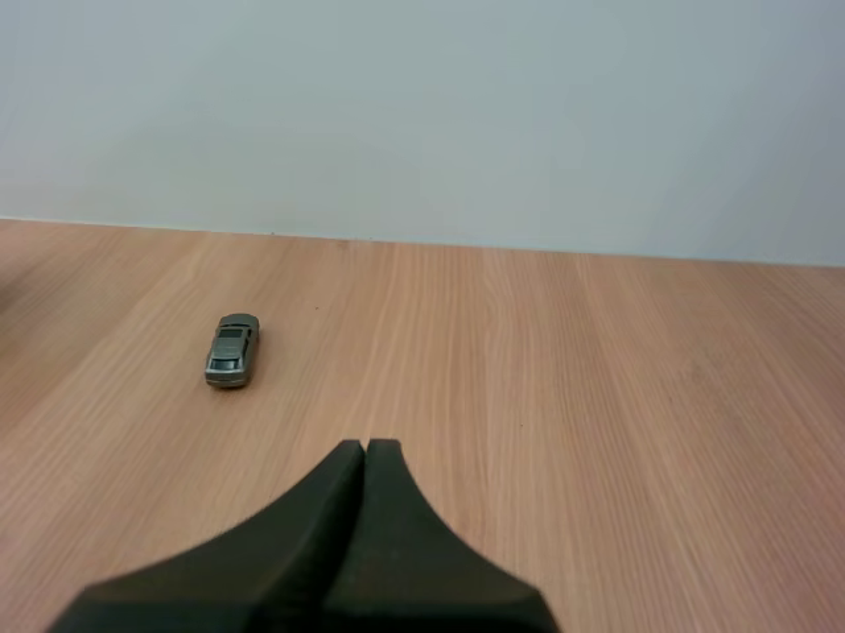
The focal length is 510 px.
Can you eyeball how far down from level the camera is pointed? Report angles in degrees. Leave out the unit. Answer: 34
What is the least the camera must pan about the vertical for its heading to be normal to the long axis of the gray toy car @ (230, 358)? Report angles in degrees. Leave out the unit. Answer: 83
